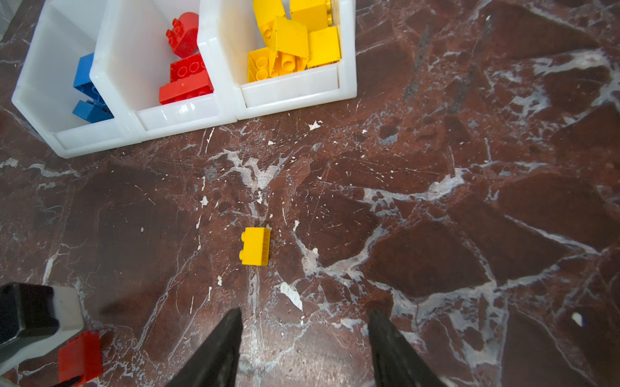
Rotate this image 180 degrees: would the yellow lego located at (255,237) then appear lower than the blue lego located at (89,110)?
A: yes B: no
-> B
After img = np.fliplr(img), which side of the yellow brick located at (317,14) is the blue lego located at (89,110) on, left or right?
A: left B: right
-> B
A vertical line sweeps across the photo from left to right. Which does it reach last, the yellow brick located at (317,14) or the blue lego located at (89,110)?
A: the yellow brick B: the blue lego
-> A
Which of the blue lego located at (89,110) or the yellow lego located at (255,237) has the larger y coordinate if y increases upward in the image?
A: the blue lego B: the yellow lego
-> A
